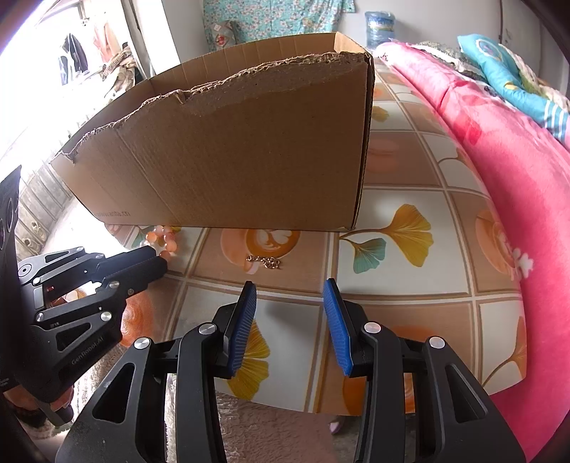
**In terms of depth, which comes first from the camera: pixel x=243, y=334 or pixel x=277, y=320?**
pixel x=243, y=334

**is pixel x=430, y=252 more distant from the lens than pixel x=424, y=166
Return a boolean.**
false

**How far off is pixel x=418, y=173 from whoever took this picture? I need it in centimetres. Number only.**
16.7

**What depth would a depth sensor at the camera report for pixel x=291, y=132? I need it in centimetres. Number only.**
8.9

**How far off is pixel x=370, y=294 from whoever took this picture? I need it in centimetres. Number only.**
12.1

